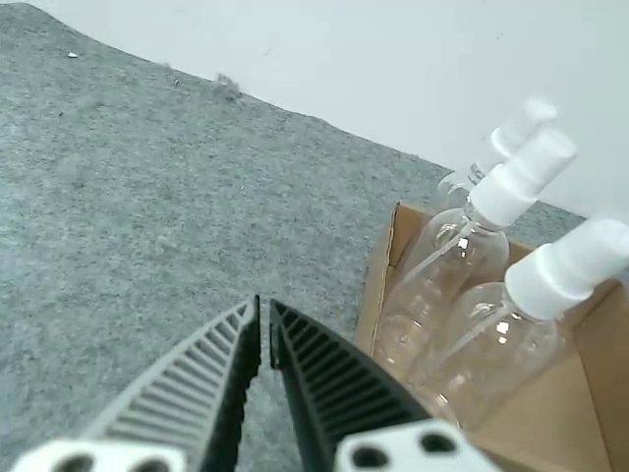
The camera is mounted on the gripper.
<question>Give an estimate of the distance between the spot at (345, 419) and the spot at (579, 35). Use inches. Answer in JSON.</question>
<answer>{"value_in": 18.6}</answer>
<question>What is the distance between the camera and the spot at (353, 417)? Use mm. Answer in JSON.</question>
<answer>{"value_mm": 88}</answer>
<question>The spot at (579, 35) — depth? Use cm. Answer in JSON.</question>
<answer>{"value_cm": 41.9}</answer>
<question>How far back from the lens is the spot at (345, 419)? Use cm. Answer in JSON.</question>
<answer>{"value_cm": 8.8}</answer>
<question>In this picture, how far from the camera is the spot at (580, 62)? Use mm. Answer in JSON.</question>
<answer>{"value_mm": 433}</answer>
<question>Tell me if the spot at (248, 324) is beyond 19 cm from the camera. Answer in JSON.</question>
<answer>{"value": false}</answer>
